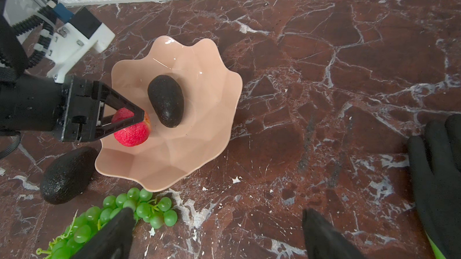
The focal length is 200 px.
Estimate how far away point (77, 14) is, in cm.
22.9
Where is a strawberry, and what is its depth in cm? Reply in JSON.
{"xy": [132, 135], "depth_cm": 28.9}
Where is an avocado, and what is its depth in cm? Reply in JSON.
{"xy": [67, 177], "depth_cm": 30.3}
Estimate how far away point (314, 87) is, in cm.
33.4
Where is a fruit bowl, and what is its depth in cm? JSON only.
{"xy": [177, 149], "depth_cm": 32.1}
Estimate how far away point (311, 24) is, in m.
0.393
